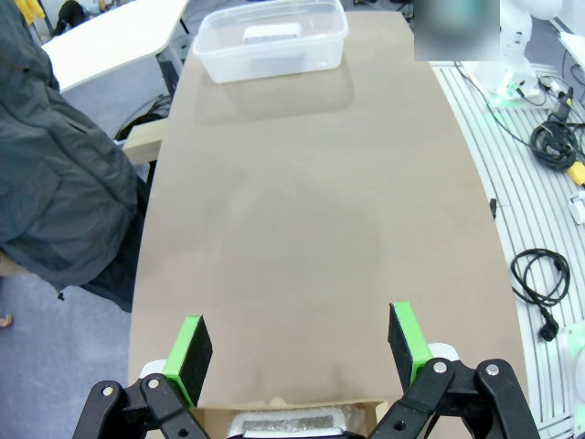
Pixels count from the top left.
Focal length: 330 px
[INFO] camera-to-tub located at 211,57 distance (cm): 60.3
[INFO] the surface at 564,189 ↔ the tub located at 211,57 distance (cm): 87.4
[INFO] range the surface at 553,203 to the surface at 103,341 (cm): 187.1
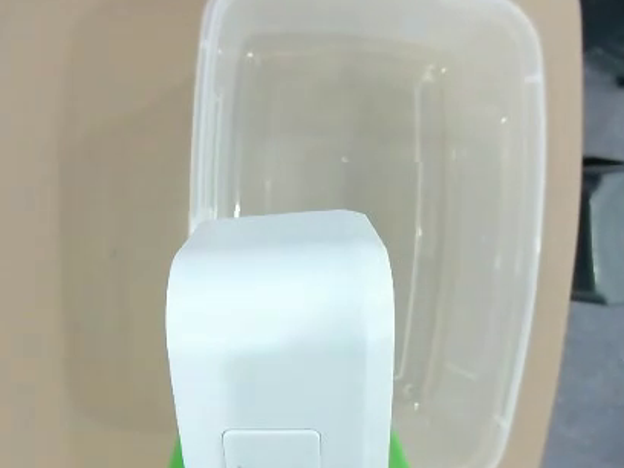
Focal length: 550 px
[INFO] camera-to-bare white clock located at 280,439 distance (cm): 10.6
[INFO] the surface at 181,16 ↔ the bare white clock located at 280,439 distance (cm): 36.1
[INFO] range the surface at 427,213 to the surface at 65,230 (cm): 27.6
